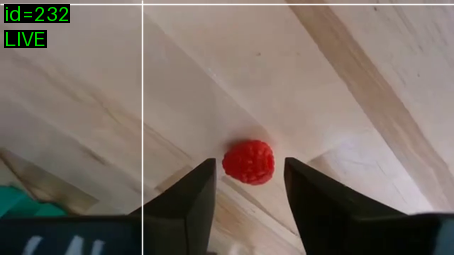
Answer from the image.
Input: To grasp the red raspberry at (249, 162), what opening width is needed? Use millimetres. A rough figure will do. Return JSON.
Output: {"value_mm": 28}
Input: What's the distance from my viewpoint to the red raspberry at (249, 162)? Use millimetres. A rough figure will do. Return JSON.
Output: {"value_mm": 116}
